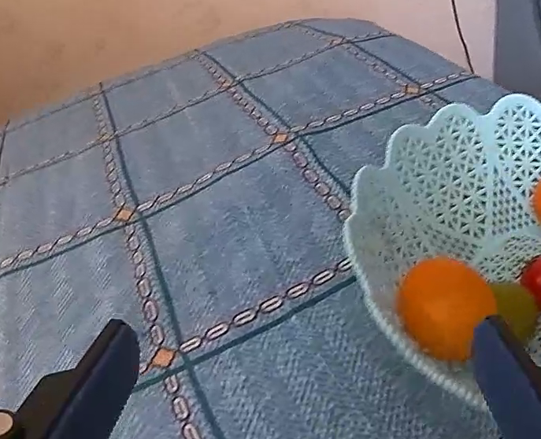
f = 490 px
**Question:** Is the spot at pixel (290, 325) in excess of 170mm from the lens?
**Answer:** Yes.

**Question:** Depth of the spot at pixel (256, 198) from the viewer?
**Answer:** 317mm, roughly.

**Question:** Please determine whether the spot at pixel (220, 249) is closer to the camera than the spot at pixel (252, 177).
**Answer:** Yes.

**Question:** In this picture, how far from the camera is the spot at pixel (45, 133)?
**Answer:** 465mm or so.

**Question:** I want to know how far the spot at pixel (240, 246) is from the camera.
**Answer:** It's about 288mm away.

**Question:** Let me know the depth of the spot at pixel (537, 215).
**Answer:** About 237mm.

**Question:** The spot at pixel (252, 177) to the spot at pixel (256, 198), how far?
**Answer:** Estimated: 23mm.

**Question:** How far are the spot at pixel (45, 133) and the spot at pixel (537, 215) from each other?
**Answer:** They're about 454mm apart.

